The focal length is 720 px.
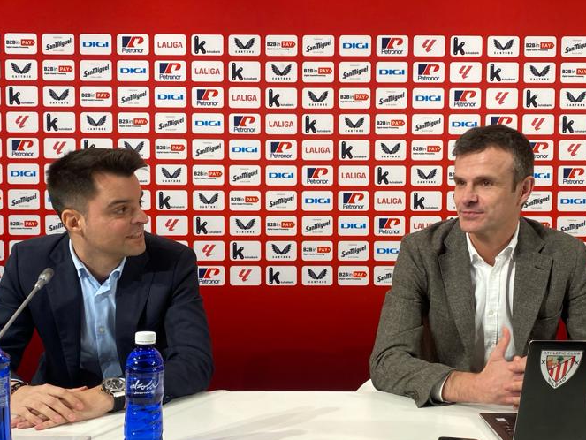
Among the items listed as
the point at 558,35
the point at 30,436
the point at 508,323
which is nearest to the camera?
the point at 30,436

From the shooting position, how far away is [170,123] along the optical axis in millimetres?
3020

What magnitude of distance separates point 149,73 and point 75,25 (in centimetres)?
35

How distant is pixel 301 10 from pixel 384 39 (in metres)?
0.35

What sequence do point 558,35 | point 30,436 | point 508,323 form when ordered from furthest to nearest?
point 558,35 > point 508,323 > point 30,436

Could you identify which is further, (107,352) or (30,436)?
(107,352)

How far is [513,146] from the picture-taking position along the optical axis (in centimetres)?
207

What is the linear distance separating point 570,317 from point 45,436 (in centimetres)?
142

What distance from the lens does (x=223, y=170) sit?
3.04 m

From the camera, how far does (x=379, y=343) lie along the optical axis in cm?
178

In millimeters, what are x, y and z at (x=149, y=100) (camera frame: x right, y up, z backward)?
(-583, 488, -3023)

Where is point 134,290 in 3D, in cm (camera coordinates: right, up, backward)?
(-41, -19, -192)

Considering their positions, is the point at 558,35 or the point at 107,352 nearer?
the point at 107,352

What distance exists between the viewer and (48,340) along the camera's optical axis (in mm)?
1936

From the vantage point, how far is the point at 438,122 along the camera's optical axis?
296 centimetres

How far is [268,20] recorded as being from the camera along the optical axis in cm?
299

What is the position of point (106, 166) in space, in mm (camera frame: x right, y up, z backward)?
(-513, 146, -2035)

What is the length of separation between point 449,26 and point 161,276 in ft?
5.55

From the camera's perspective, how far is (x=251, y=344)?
10.1ft

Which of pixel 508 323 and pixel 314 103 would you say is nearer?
pixel 508 323

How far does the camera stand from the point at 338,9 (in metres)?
2.99

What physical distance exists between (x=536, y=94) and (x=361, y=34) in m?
0.76

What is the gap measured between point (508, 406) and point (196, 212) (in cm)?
184
